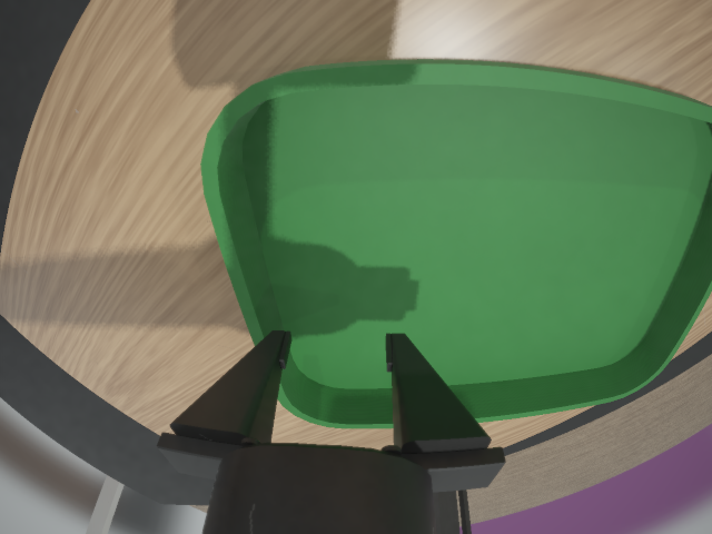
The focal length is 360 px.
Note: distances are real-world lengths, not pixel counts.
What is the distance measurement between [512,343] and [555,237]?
0.067 metres

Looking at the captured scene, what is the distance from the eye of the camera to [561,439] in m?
2.109

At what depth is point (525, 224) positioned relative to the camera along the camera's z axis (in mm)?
137

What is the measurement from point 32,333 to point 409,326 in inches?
11.80

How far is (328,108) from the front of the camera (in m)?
0.115

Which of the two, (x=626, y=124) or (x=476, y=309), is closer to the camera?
(x=626, y=124)

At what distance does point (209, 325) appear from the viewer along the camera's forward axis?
18.4 cm

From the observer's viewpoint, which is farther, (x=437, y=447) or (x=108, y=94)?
(x=108, y=94)

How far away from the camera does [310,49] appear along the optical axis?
10.5 centimetres

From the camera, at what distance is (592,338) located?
17.6 cm

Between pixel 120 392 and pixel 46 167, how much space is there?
0.640 feet

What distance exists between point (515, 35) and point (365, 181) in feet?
0.256

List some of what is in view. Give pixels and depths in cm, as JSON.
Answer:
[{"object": "tray", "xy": [463, 230], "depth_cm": 14.0}]

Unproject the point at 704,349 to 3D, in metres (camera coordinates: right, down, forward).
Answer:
(0.292, 0.069, 0.193)

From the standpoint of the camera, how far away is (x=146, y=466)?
0.354 metres

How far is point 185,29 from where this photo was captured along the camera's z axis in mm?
99

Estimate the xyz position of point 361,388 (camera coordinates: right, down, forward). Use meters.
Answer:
(0.003, 0.072, 0.205)

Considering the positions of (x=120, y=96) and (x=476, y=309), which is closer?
(x=120, y=96)
